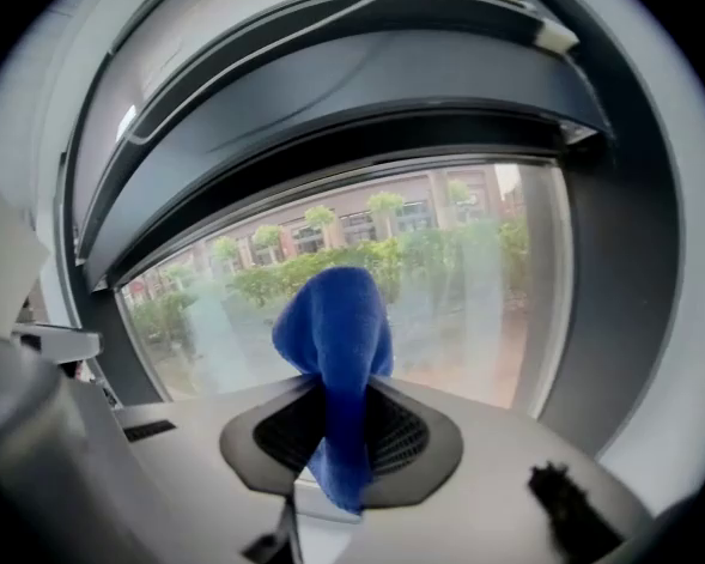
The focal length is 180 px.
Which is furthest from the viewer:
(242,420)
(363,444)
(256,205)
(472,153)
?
(256,205)

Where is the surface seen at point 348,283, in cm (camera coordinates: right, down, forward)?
(-0.2, 0.1, 10.2)

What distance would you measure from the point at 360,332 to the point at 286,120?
0.387 ft

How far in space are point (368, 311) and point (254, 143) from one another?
0.385 ft

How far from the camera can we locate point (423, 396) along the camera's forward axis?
7.2cm

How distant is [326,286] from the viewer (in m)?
0.101

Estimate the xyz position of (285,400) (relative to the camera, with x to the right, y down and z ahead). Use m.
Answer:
(-0.030, 0.053, 0.069)

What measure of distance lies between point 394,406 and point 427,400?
0.050ft

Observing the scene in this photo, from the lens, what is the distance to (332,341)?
92mm

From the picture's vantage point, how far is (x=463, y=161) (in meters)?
0.122

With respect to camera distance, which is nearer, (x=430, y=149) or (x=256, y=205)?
(x=430, y=149)

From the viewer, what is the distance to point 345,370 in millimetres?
87

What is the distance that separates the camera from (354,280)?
103 mm

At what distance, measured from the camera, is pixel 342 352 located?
0.090 m

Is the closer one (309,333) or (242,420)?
(242,420)

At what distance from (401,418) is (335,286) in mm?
73

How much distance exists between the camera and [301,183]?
13.0 cm

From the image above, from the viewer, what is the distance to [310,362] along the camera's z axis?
10.3cm

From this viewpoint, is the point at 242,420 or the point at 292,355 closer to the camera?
the point at 242,420

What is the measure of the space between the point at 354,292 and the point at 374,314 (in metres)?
0.016

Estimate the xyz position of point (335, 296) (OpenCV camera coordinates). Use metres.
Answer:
(-0.009, 0.008, 0.099)

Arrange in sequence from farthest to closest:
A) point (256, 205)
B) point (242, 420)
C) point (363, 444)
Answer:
point (256, 205) > point (363, 444) > point (242, 420)
